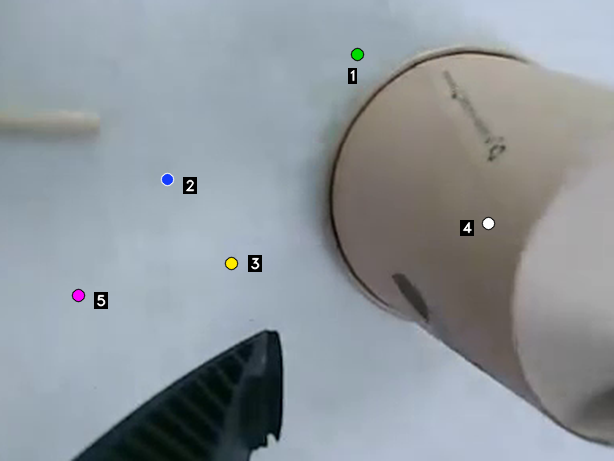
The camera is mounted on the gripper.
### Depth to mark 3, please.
The estimated depth of mark 3 from the camera is 0.190 meters.

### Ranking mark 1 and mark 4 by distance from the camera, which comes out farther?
Given mark 1 and mark 4, the farther one from the lens is mark 1.

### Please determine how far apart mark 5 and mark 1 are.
A straight line from mark 5 to mark 1 would be 0.095 meters long.

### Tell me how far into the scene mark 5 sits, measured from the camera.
The distance between the camera and mark 5 comes out to 0.186 meters.

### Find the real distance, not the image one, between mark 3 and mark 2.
The straight-line distance between mark 3 and mark 2 is 0.027 meters.

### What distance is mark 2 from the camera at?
The depth of mark 2 is 0.184 meters.

